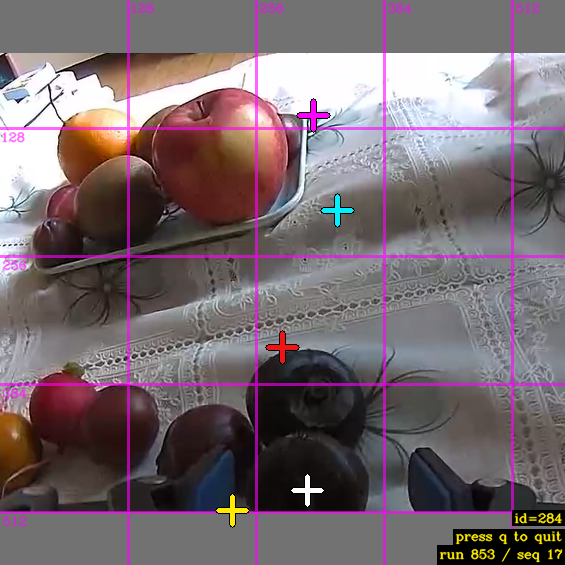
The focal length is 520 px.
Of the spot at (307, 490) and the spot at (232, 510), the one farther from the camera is the spot at (232, 510).
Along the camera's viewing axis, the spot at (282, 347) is 24.4 cm out.
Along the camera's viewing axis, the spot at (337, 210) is 29.0 cm out.
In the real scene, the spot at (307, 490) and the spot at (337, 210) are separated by 17.1 cm, point to point.
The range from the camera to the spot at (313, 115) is 39.5 cm.
